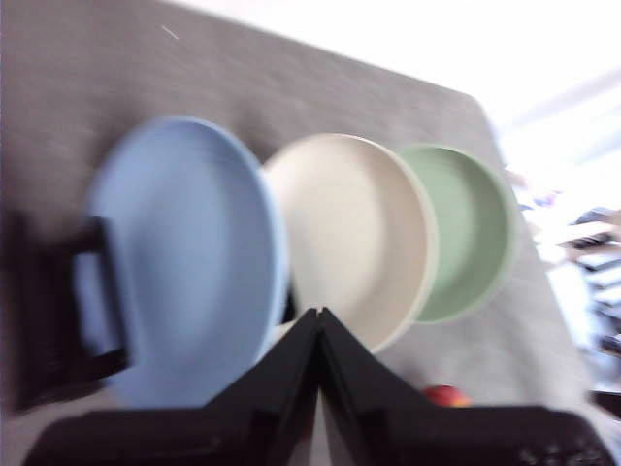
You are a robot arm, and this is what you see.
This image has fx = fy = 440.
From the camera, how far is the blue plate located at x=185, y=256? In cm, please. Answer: 31.6 centimetres
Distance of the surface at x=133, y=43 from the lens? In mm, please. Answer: 498 millimetres
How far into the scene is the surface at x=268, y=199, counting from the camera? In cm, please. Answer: 26.1 centimetres
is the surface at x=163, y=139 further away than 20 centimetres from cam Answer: yes
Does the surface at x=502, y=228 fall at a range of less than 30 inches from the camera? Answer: yes
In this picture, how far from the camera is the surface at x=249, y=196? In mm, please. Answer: 276 millimetres
